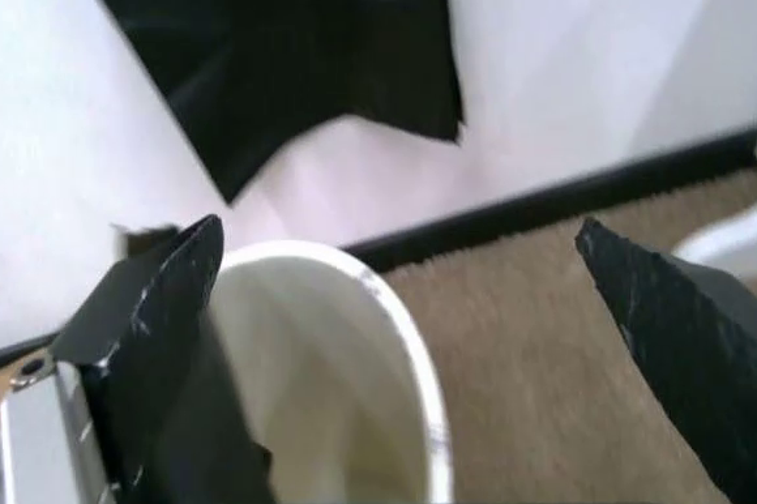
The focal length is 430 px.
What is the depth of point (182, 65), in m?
0.383
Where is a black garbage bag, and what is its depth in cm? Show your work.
Pixel: (274, 20)
Endpoints: (138, 54), (446, 13)
Apparent size = √((446 - 138)² + (54 - 13)²) = 311 px
Actual size ≈ 26.4 cm
Depth = focal length × actual size / apparent size = 430 × 26.4 / 311 = 36.5 cm
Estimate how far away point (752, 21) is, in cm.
43.2
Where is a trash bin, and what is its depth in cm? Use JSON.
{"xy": [329, 359], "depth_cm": 35.9}
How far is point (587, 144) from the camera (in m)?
0.512
